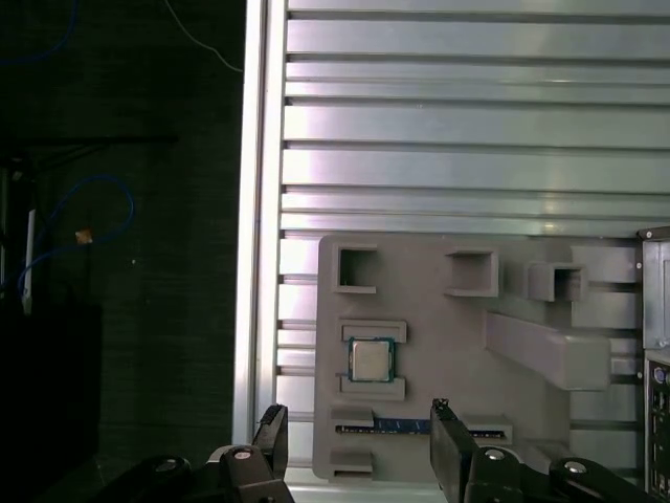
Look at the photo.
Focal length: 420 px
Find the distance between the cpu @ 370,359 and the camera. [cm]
Approx. 34.1 cm.
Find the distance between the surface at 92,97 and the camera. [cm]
Approx. 125.8 cm.
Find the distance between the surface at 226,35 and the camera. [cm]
Approx. 125.4 cm.
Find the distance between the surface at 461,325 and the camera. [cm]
Approx. 35.4 cm.
